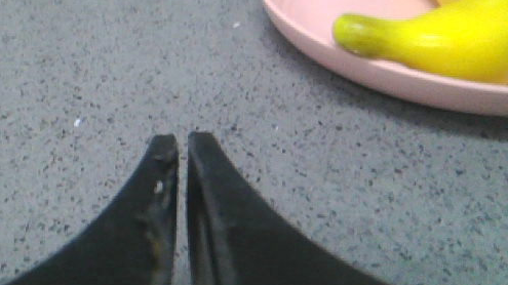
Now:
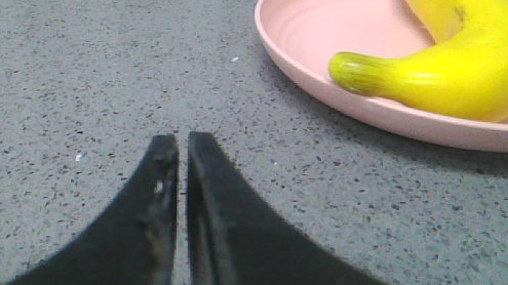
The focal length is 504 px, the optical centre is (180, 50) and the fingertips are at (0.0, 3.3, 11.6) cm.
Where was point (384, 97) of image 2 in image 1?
[388, 60]
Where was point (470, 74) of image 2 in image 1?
[477, 36]
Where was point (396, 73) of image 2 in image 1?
[402, 35]
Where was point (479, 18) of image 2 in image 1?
out of view
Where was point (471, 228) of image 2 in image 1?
[474, 192]
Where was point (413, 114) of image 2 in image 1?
[417, 77]
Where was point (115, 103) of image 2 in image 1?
[114, 68]
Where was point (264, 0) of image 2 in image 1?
out of view
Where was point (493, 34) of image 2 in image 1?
out of view
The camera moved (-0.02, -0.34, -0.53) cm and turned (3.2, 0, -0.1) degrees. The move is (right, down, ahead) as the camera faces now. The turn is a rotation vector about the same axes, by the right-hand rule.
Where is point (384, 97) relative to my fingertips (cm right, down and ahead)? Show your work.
Match in image 1: (388, 60)
Lens distortion: small
Without the rotation = (388, 60) rotated by (-3.2, 0, 0.1) degrees = (389, 89)
Disparity in y = 89 - 97 = -8 px, too small to triangulate
Depth: about 21.3 cm
Right of the camera = (x - centre x) * depth / focal length = (384 - 180) * 21.3 / 504 = 8.6 cm
Down from the camera = (y - centre y) * depth / focal length = (97 - 50) * 21.3 / 504 = 2.0 cm
From the fingertips = (right, down, depth) - fingertips = (8.6, 2.0, 21.3) - (0.0, 3.3, 11.6) = (8.6, -1.3, 9.7) cm
Would the fingertips close on that exact spot? no
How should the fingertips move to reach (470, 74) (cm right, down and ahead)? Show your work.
Match in image 1: (477, 36)
Lens distortion: small
Without the rotation = (477, 36) rotated by (-3.2, 0, 0.1) degrees = (477, 65)
Disparity in y = 65 - 74 = -9 px, too small to triangulate
Depth: about 20.9 cm
Right of the camera = (x - centre x) * depth / focal length = (470 - 180) * 20.9 / 504 = 12.0 cm
Down from the camera = (y - centre y) * depth / focal length = (74 - 50) * 20.9 / 504 = 1.0 cm
From the fingertips = (right, down, depth) - fingertips = (12.0, 1.0, 20.9) - (0.0, 3.3, 11.6) = (12.0, -2.3, 9.3) cm
Would the fingertips close on that exact spot? no
